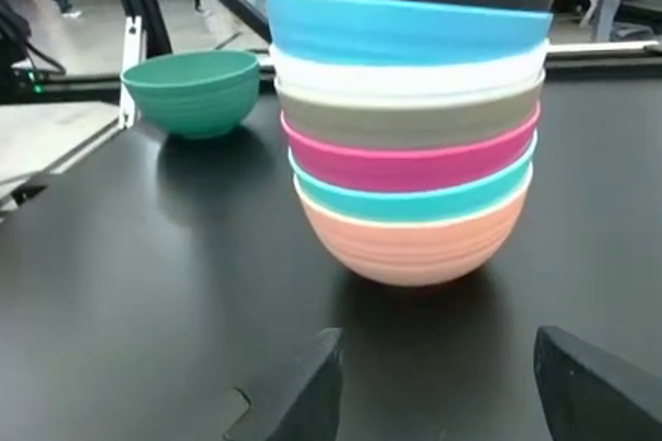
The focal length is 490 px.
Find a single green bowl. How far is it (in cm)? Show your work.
Position in the image: (192, 88)
Edges: (130, 94), (259, 94)
Span in the image = 259 − 130 = 129 px
True span ≈ 12.6 cm
Depth = focal length × true span ÷ span in the image = 490 × 12.6 ÷ 129 = 47.9 cm
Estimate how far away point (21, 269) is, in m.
0.363
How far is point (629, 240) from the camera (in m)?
0.346
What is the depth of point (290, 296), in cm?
32.0
